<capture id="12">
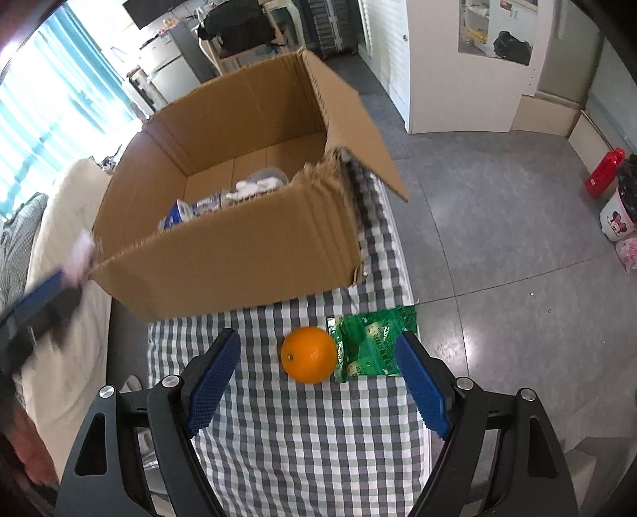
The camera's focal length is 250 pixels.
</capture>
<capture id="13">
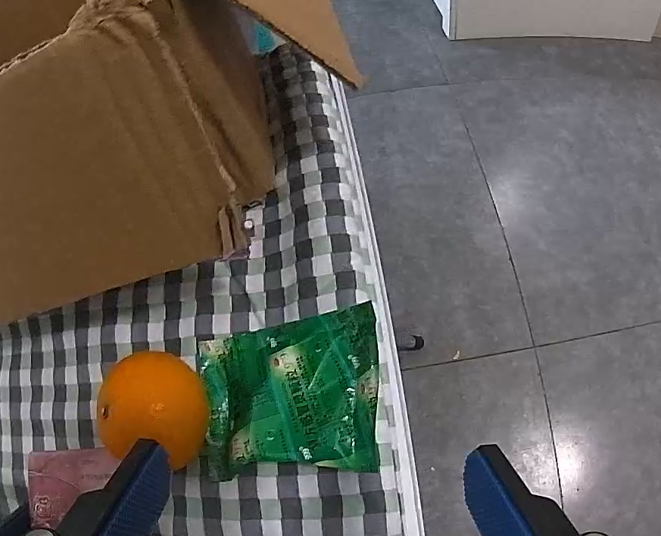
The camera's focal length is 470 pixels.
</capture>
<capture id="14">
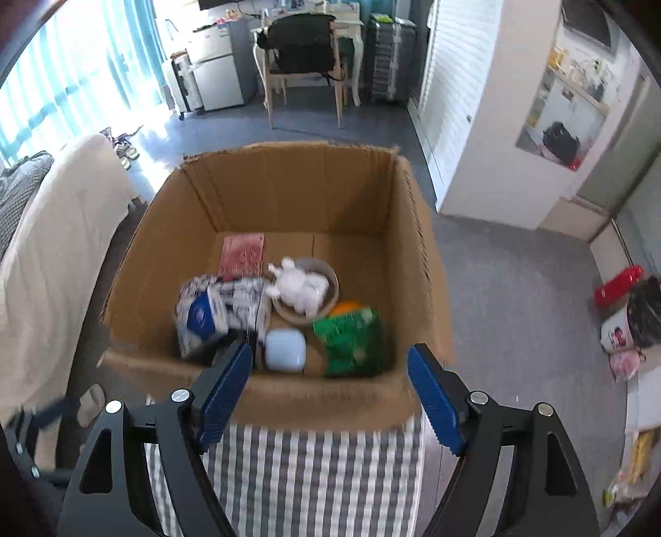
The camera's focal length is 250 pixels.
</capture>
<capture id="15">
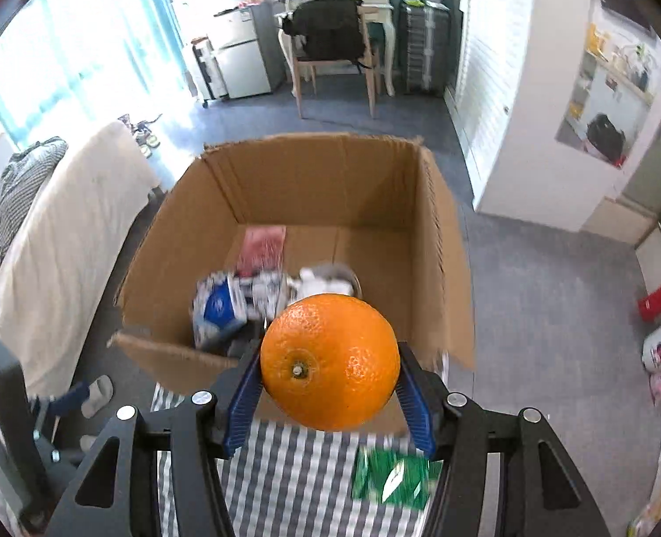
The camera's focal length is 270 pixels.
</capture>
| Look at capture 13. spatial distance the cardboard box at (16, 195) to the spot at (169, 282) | 112 millimeters |
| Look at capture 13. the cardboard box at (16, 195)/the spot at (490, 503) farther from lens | the cardboard box at (16, 195) |
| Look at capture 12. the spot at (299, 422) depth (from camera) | 233 millimeters |
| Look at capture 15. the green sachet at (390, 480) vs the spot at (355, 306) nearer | the spot at (355, 306) |
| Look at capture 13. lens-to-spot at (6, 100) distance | 115 millimeters |
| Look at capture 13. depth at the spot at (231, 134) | 165 millimeters |
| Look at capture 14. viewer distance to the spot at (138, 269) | 204 millimeters |
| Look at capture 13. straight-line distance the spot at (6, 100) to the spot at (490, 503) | 179 millimeters |
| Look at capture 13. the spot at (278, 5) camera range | 152 millimeters |
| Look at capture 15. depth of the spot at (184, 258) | 324 millimeters |
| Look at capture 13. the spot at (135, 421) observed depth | 168 millimeters |
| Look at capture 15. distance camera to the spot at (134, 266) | 239 millimeters |
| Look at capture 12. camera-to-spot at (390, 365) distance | 215 millimeters |
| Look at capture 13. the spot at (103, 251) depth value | 170 millimeters |
